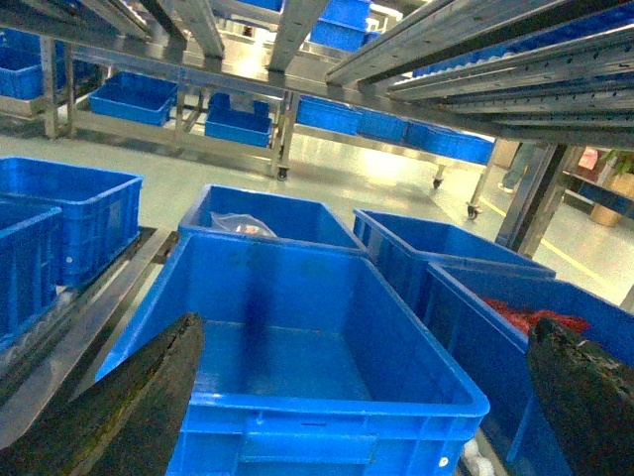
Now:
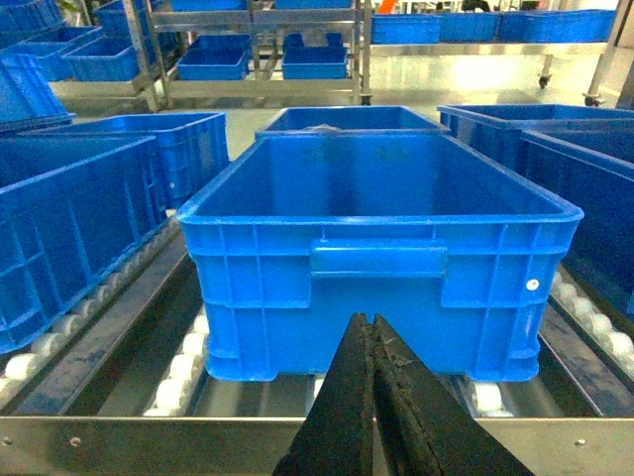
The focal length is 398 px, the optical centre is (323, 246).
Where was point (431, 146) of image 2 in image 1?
[351, 267]
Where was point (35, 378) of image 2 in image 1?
out of view
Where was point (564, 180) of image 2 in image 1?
[459, 323]
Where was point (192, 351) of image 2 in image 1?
out of view
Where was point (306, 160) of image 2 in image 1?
[228, 262]
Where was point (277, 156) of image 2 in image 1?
[199, 254]
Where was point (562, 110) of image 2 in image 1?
[456, 234]
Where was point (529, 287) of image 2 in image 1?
[440, 464]
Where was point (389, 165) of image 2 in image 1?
[309, 277]
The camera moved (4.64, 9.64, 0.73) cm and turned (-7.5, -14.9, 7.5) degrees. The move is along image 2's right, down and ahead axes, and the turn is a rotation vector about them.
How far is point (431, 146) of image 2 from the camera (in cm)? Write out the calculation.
Match in image 1: (351, 267)
Lens distortion: small
Corrected for the turn = (351, 267) rotated by (7.5, 14.9, -7.5) degrees = (459, 203)
Parallax in y = 203 − 146 = 57 px
Pixels from centre = 203 − 246 = -43 px
Depth = (focal length × move down − pixels from centre × move ahead) ÷ parallax = (398 × 9.64 − (-43) × 0.73) ÷ 57 = (3836.72 − (-31.39)) ÷ 57 = 3868.11 ÷ 57 = 67.9 cm
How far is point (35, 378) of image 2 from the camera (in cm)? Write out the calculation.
Match in image 1: out of view, so can't triangulate
Depth by eye ≈ 39.6 cm
